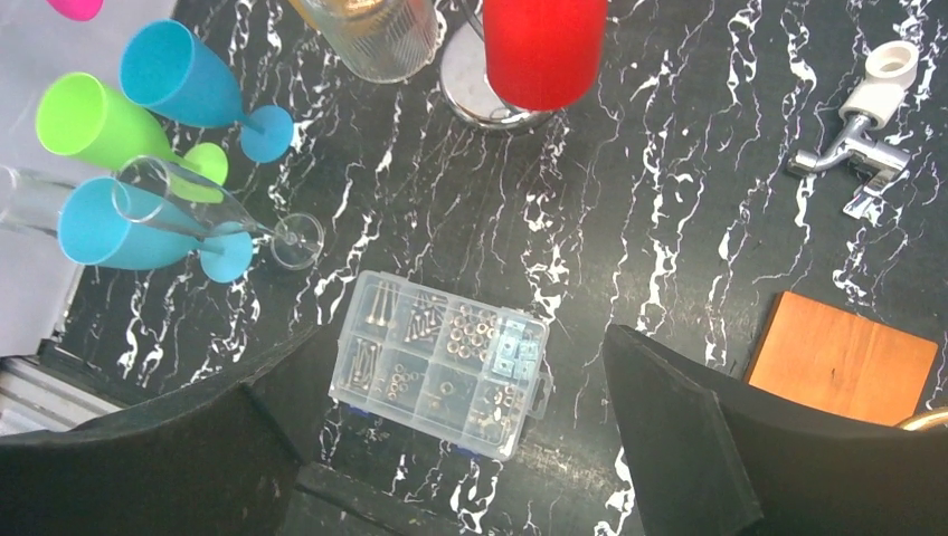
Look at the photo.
Input: In this image, is the red cup @ (544, 34) less than 40 centimeters from the tips of the fingers?
Output: yes
